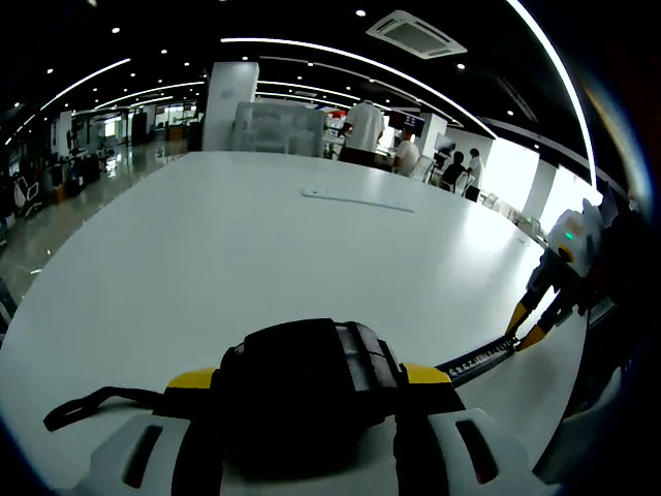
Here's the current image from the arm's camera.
(1) How far is pixel [220, 328] from where the picture was taken? No need to be exact. Write numbers in words.
Solution: One hundred fifty-nine millimetres.
(2) What distance is pixel [476, 137] from the camera at? No need to be exact. Write numbers in words.
Solution: Four thousand two hundred forty-two millimetres.
(3) Measured from the camera, is pixel [432, 226] farther than pixel [423, 285]? True or false?
Solution: True.
(4) Quick sanity check: pixel [210, 173] more than 300 millimetres out from the camera? True or false?
Solution: True.
(5) Pixel [485, 185] nearer to the lens than pixel [149, 223]? True or false?
Solution: False.
